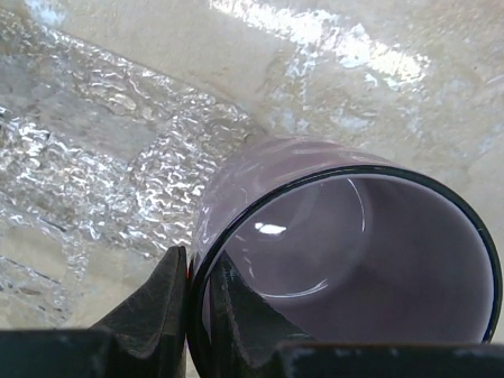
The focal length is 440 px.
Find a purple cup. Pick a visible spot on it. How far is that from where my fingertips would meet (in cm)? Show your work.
Where the fingertips would meet: at (200, 257), depth ≈ 14.9 cm
Purple cup: at (364, 250), depth ≈ 19.1 cm
Ahead = object depth - fingertip depth = 19.1 - 14.9 = 4.2 cm
Right of the fingertips ≈ 7.1 cm
Down from the fingertips ≈ 0.2 cm
Straight-line distance = √(ahead² + right² + down²) = √(4.2² + 7.1² + 0.2²) = 8.3 cm
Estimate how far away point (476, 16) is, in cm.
24.6
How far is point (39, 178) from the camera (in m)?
0.29
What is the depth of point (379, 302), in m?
0.17
